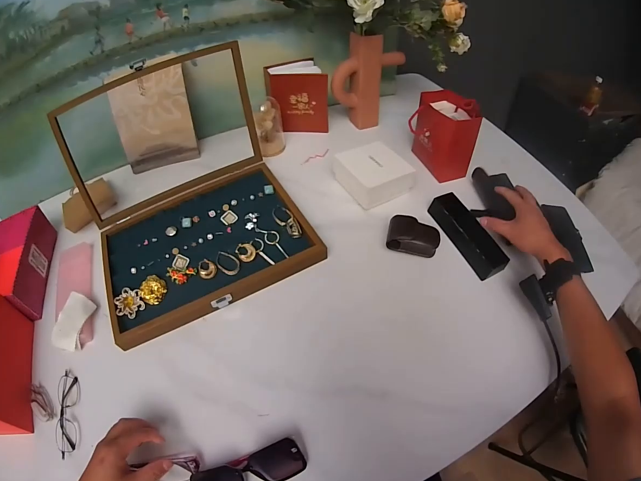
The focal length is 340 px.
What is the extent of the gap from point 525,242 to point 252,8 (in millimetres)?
674

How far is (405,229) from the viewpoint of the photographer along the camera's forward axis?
49.6cm

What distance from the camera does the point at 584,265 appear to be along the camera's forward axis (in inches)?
18.14

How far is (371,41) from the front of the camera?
1.920 ft

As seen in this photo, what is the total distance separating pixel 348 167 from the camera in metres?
0.57

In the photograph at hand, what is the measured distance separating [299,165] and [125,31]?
0.47 meters

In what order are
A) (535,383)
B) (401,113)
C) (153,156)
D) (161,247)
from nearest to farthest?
(535,383) < (161,247) < (153,156) < (401,113)

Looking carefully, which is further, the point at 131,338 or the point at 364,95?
the point at 364,95

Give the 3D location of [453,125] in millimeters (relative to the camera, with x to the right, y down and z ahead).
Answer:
(234, -203, 535)

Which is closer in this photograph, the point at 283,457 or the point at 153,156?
the point at 283,457

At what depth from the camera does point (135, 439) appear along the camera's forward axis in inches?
11.18

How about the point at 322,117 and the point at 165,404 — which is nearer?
the point at 165,404

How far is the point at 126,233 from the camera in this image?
0.53 m

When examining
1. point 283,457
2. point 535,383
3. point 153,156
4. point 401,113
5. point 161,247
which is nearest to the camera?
point 283,457

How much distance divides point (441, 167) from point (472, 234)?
165mm

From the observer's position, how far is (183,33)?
0.55m

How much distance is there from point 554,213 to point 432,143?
28.4 centimetres

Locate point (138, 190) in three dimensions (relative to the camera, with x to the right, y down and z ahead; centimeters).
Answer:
(-37.7, -10.3, 61.5)

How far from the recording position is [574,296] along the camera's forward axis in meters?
0.34

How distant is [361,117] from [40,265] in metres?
0.75

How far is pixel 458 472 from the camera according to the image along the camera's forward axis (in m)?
0.81

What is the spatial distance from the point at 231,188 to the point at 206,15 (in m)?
0.37

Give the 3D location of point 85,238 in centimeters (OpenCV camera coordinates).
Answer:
(-46.3, -0.2, 54.2)
